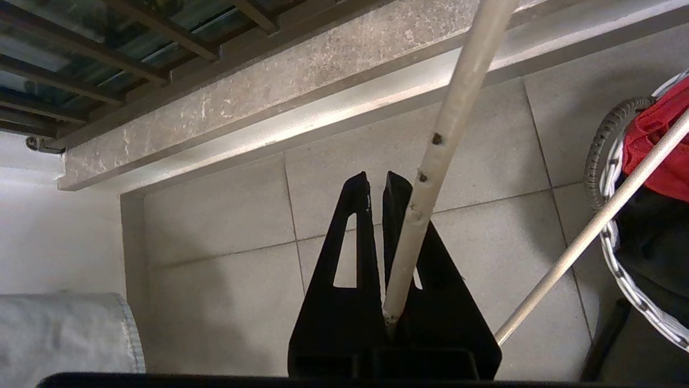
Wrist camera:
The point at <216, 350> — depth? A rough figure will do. Approximately 103 centimetres
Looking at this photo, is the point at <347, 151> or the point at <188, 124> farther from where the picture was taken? The point at <347, 151>
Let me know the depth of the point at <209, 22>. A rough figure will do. Approximately 57 centimetres
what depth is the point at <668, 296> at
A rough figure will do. Approximately 36 centimetres
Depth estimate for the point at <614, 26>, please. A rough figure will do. Approximately 61 centimetres
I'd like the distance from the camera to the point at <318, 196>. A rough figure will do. Approximately 91 centimetres
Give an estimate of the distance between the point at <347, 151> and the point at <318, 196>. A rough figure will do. Approximately 14 centimetres
